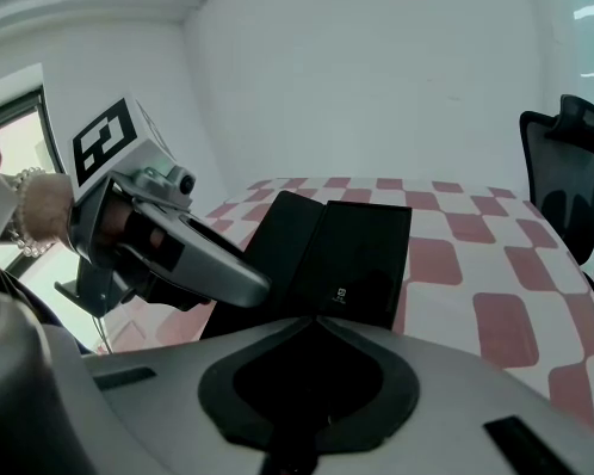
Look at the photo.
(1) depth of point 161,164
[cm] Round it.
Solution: The depth is 13 cm.
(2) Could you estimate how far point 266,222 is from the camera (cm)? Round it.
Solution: About 15 cm.
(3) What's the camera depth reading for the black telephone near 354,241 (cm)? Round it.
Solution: The depth is 13 cm.
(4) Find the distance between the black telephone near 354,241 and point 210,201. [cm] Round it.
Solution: It's about 160 cm.
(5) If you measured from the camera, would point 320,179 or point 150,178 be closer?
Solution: Pretty sure it's point 150,178.
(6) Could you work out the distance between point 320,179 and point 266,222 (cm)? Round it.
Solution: I'd say 40 cm.
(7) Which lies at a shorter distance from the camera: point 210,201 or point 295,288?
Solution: Point 295,288 is the nearer one.
